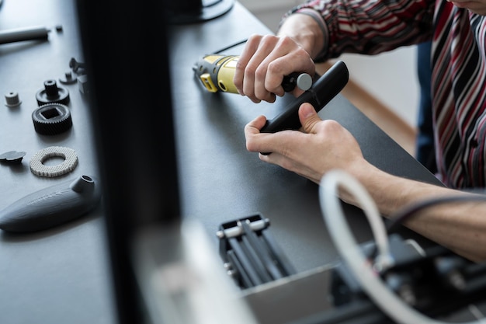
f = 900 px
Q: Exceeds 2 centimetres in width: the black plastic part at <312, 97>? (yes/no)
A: Yes.
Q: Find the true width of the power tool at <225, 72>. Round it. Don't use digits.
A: Six centimetres.
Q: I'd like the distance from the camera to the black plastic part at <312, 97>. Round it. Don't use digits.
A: One hundred twenty-four centimetres.
